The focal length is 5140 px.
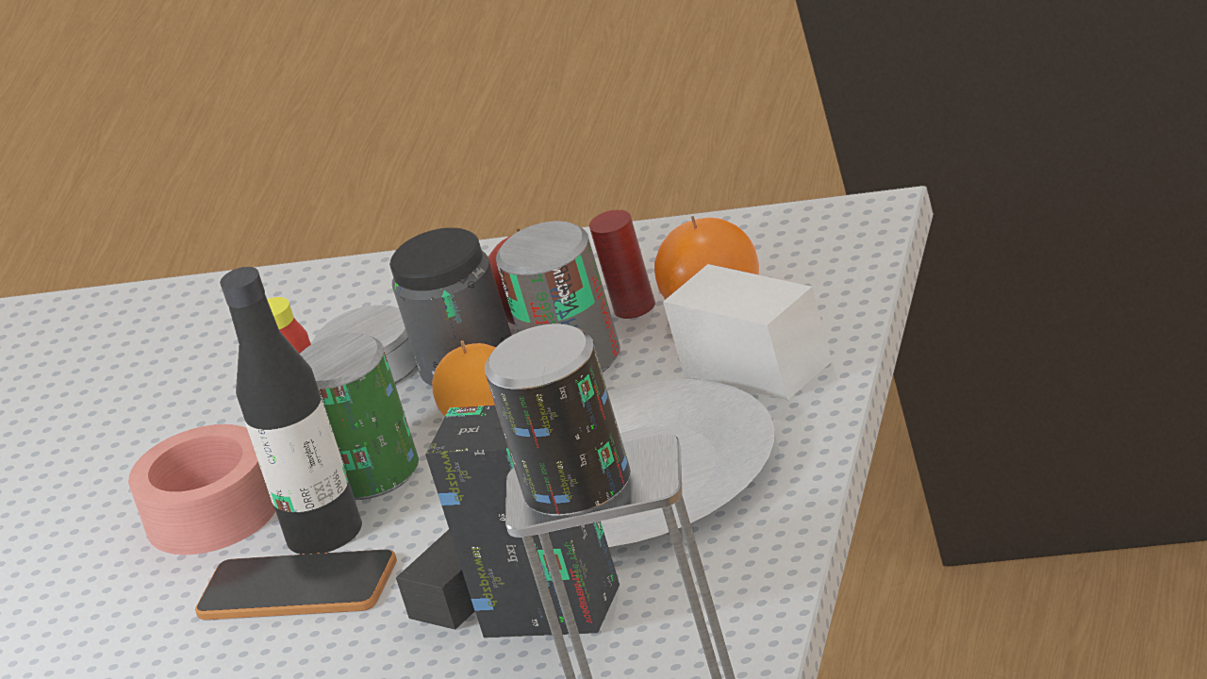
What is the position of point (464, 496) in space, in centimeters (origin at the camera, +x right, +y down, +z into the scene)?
(-9.9, 11.2, 366.4)

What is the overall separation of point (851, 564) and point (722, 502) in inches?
55.53

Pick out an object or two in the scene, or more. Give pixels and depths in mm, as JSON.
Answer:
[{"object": "jar", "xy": [446, 295], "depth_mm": 3993}]

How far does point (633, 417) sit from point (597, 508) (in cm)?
51.8

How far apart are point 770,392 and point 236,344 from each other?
20.14 inches

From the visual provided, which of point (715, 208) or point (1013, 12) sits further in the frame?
point (715, 208)

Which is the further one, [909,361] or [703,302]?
[909,361]

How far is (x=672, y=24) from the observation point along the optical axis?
6.29 meters

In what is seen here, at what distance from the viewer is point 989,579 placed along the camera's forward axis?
16.710ft

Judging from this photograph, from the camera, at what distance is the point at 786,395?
3907 millimetres

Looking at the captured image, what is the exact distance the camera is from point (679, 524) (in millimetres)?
3769

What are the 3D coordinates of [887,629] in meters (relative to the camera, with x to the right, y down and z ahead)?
(0.280, 0.286, 5.063)

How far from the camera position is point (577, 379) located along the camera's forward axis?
3365 millimetres

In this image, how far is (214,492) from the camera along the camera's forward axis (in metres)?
3.91

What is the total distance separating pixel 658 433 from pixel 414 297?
0.772 feet

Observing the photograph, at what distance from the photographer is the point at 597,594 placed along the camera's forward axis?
3.70 meters

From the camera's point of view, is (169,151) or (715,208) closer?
(715,208)

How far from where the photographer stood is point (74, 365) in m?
4.23
